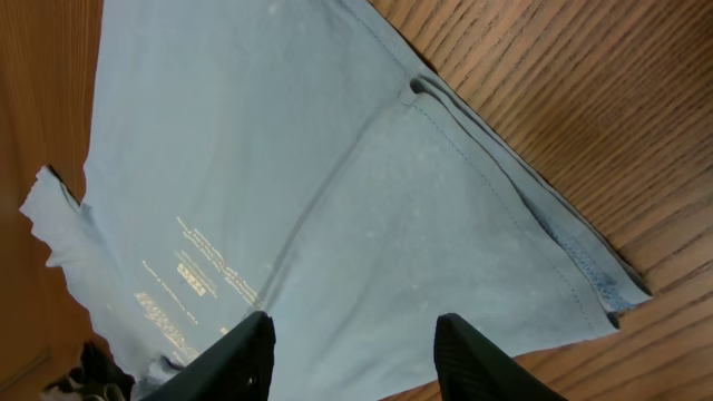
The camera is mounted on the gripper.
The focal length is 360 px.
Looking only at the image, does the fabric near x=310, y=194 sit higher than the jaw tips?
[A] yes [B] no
A

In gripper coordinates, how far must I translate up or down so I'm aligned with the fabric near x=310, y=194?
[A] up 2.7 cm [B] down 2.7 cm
B

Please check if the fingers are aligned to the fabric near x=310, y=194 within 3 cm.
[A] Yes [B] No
B

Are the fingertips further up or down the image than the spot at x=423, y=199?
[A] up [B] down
B

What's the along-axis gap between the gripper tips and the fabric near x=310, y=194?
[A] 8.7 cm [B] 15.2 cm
B

